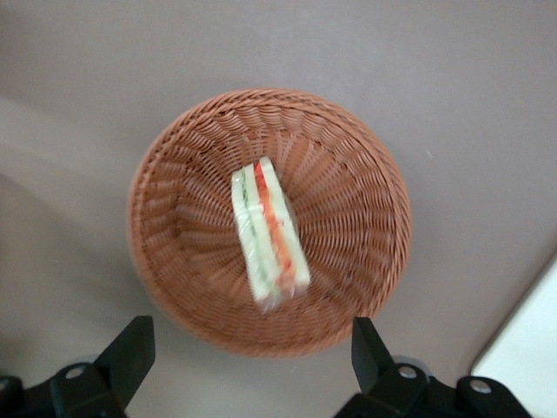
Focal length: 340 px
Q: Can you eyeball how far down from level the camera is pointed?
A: 74 deg
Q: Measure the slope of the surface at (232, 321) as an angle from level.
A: 62 deg
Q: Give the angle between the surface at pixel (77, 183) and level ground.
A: 0 deg
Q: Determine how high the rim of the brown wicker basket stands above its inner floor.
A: 4.5 cm
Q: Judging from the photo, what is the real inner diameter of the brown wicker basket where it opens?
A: 27.6 cm
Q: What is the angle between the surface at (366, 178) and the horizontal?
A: 58 deg
